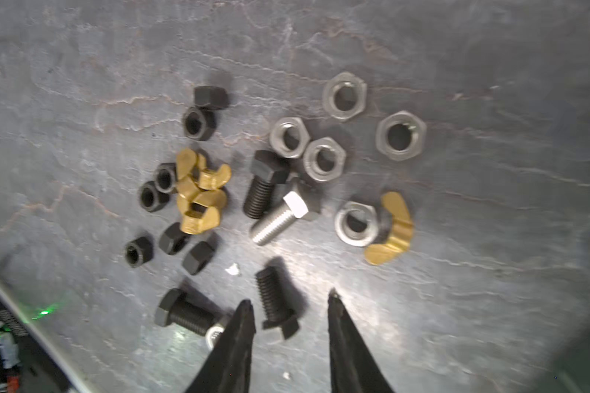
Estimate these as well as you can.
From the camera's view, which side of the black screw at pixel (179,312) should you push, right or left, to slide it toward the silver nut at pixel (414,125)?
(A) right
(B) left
(B) left
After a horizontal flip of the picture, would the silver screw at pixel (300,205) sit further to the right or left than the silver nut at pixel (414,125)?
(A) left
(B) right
(B) right
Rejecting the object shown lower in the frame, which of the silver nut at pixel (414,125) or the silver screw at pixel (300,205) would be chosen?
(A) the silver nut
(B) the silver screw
(A) the silver nut
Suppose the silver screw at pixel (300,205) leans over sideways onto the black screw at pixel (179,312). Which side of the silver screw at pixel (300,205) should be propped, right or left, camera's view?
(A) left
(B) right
(A) left
